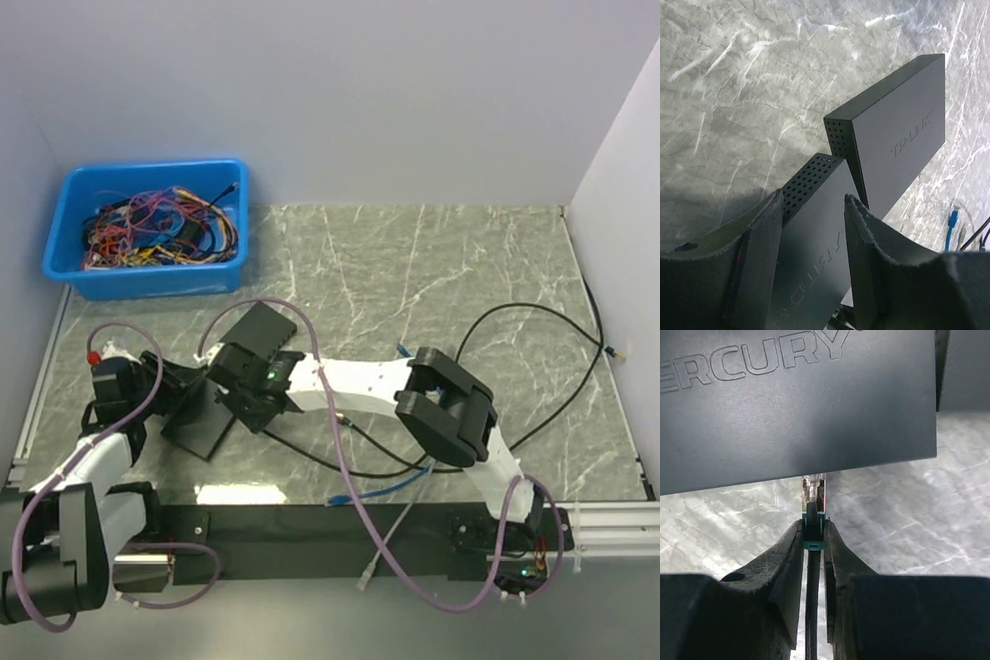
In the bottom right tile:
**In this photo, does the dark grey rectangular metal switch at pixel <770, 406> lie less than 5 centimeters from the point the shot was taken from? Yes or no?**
no

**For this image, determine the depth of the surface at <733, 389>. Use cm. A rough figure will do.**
11 centimeters

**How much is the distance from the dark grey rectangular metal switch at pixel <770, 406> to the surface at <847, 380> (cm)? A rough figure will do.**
3 centimeters

